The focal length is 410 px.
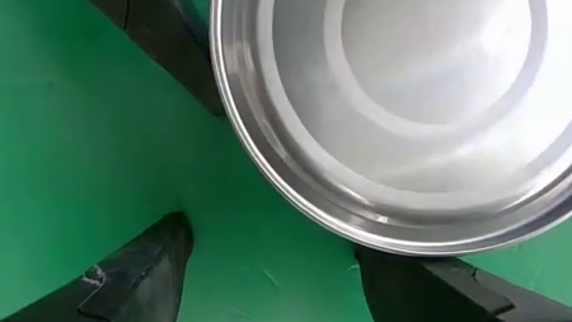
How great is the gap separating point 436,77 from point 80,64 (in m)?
0.09

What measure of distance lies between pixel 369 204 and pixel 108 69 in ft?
0.25

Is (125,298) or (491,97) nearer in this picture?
(125,298)

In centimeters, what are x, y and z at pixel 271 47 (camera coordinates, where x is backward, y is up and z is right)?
(-8.3, 2.2, -0.3)

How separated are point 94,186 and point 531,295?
9.9 centimetres

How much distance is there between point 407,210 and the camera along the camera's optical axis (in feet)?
0.28

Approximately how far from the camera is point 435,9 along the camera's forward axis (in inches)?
3.27

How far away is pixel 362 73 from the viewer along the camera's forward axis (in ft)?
0.28

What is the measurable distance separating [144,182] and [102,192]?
1.2cm

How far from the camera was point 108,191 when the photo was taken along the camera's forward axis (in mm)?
107

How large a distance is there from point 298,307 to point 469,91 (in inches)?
2.70

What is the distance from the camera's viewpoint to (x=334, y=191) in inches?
3.35

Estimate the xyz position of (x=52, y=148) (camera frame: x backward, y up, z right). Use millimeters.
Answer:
(-105, 3, -63)

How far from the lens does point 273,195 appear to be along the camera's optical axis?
0.11m

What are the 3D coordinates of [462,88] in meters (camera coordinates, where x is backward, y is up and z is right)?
(-0.086, 0.014, 0.035)

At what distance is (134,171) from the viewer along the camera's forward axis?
0.11 metres

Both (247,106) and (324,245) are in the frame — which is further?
(324,245)

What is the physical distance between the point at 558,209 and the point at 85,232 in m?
0.11

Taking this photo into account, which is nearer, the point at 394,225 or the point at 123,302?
the point at 123,302

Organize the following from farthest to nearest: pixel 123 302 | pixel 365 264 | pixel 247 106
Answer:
pixel 365 264 → pixel 247 106 → pixel 123 302

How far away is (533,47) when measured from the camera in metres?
0.09

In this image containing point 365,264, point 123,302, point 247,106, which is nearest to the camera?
point 123,302

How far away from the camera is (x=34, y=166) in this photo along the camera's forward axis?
0.10 metres
